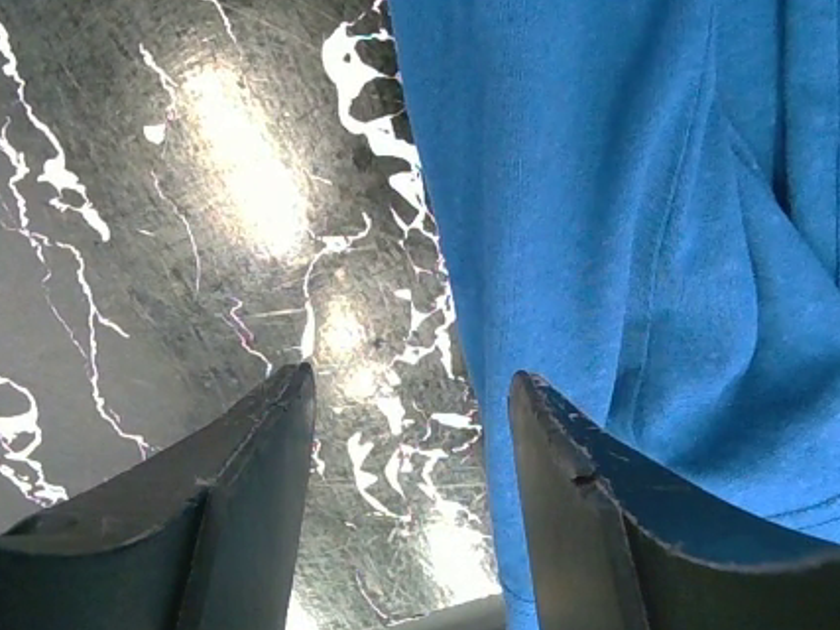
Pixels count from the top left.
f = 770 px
TCP to the blue cloth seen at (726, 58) along tool axis (inches) ... 3.8
the blue cloth sideways correction (inches) ... 3.2 right
